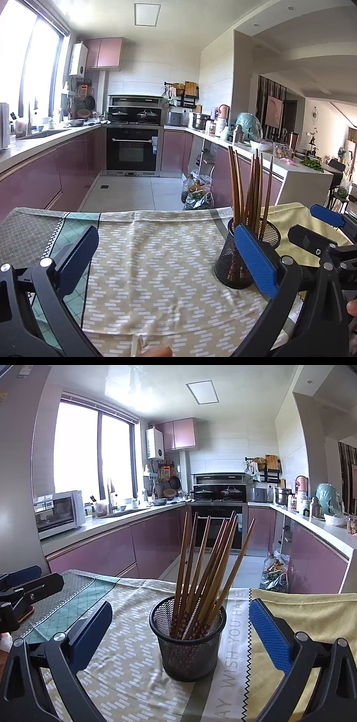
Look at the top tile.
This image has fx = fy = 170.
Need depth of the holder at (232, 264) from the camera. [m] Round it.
I'd estimate 0.22m.

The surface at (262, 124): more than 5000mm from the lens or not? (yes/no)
No

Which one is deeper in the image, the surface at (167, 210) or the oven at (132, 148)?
The oven at (132, 148), I'd say.

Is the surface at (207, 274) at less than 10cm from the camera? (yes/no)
No

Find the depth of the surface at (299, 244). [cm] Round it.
Approximately 12cm.

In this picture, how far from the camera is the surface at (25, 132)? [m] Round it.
0.96m or so.

